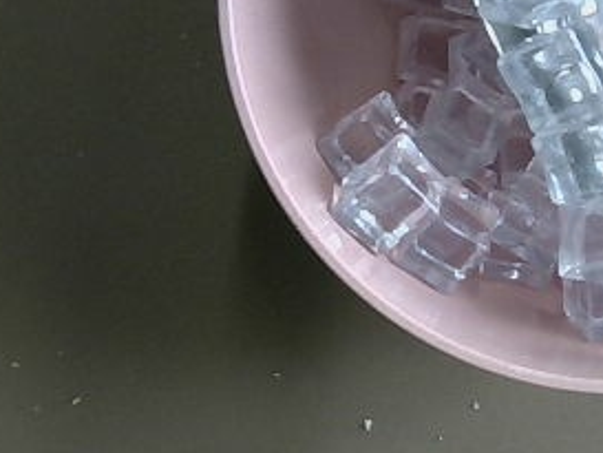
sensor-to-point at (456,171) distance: 29.2 cm
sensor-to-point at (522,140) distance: 28.9 cm
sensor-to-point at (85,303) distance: 36.3 cm
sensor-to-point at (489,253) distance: 29.9 cm
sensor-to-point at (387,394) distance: 34.9 cm
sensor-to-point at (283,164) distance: 26.4 cm
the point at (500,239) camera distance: 29.5 cm
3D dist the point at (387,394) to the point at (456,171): 9.4 cm
